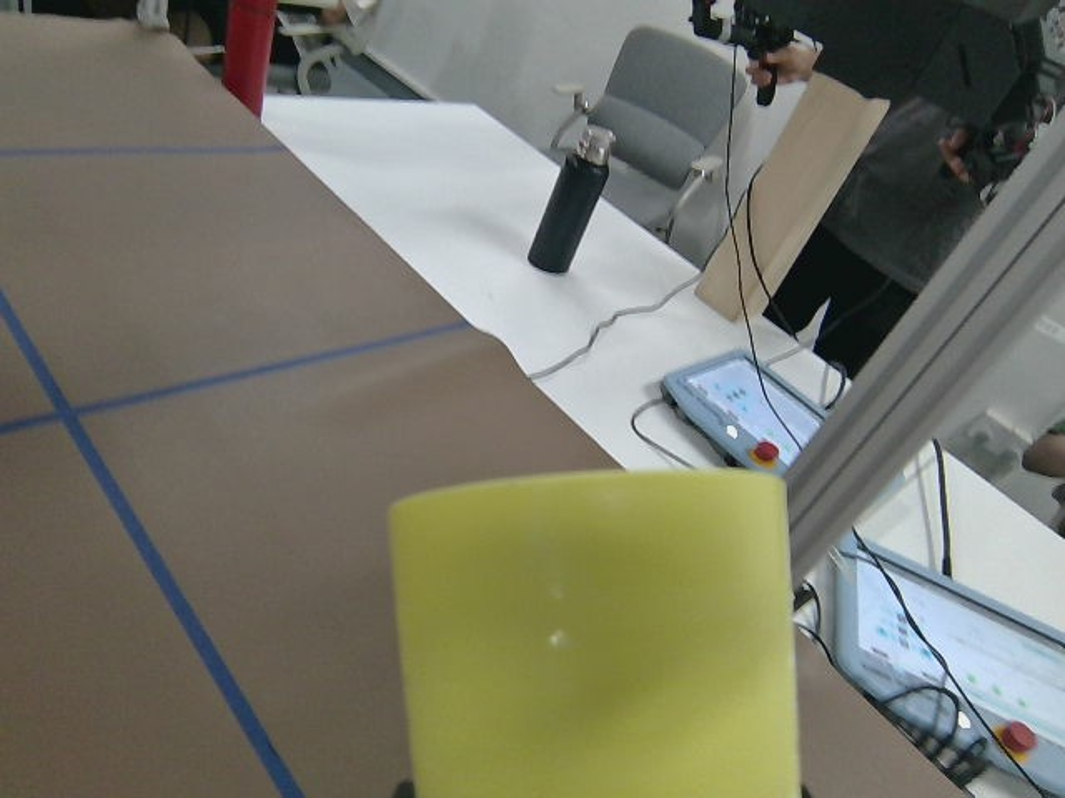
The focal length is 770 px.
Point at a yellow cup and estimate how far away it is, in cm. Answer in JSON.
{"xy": [596, 615], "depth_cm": 10.5}
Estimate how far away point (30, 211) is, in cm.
73.5
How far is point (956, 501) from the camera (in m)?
1.084
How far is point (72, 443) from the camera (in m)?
0.551
